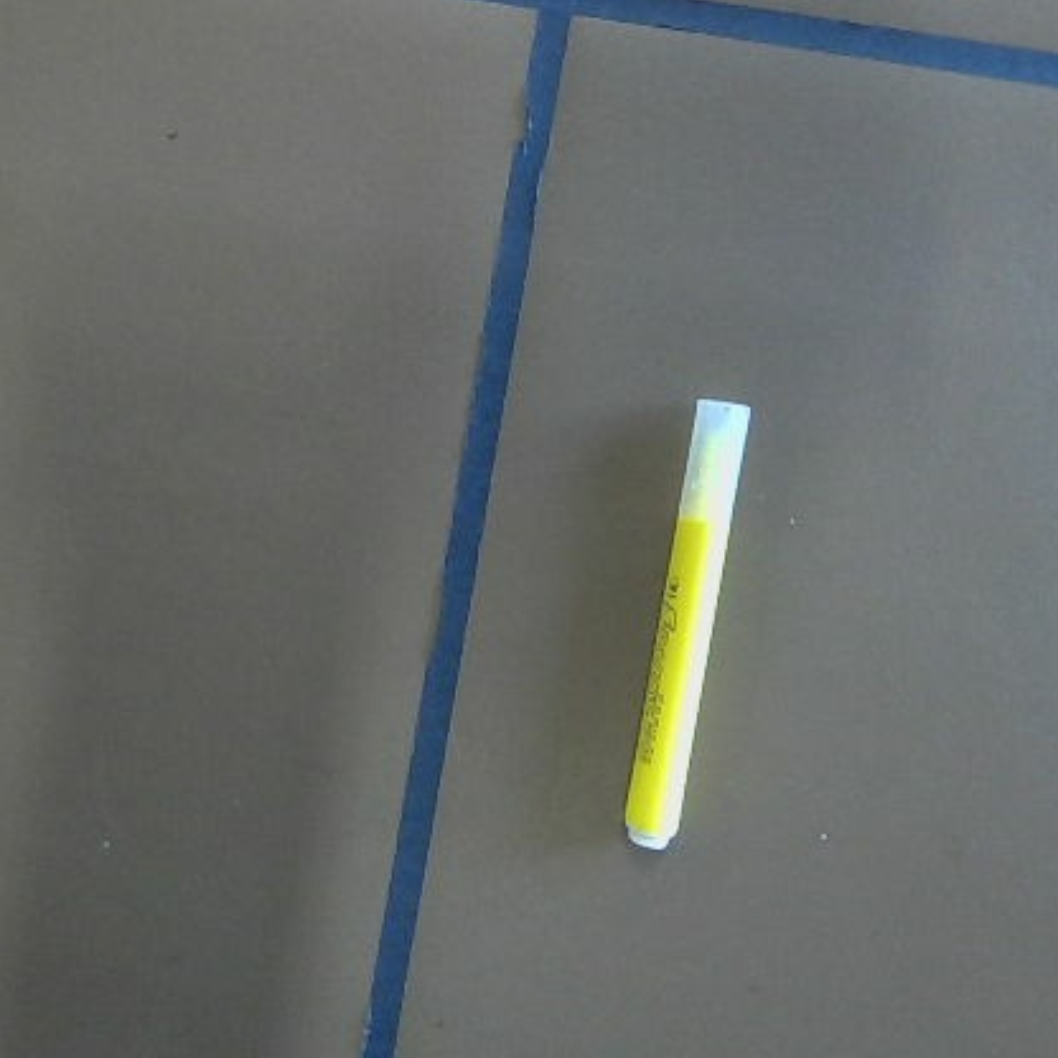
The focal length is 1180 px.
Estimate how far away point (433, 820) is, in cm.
35.9
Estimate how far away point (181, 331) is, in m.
0.36
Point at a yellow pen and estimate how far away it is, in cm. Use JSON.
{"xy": [721, 420], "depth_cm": 34.4}
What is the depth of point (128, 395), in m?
0.36
